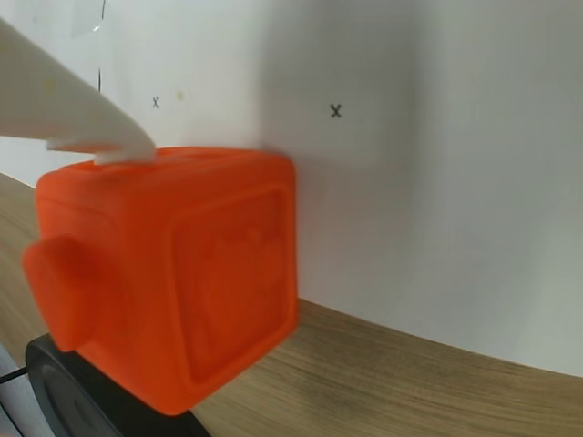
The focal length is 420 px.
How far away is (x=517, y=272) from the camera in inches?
4.41

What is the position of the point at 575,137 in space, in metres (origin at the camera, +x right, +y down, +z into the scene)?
(0.085, -0.020, 0.094)

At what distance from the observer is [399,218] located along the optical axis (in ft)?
0.41

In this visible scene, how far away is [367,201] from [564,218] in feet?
0.21

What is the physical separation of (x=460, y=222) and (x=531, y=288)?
34 mm

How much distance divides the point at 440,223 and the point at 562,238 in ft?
0.14

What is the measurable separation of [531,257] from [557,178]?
1.01 inches

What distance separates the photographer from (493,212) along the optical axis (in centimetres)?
11.2

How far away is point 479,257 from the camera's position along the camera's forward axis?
11.7 cm

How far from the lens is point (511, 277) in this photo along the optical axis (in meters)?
0.11

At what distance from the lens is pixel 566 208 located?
100mm

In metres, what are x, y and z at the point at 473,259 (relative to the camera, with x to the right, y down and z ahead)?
(0.059, 0.017, 0.118)

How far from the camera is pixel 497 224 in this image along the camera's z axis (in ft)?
0.37

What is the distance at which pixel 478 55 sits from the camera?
10.2cm
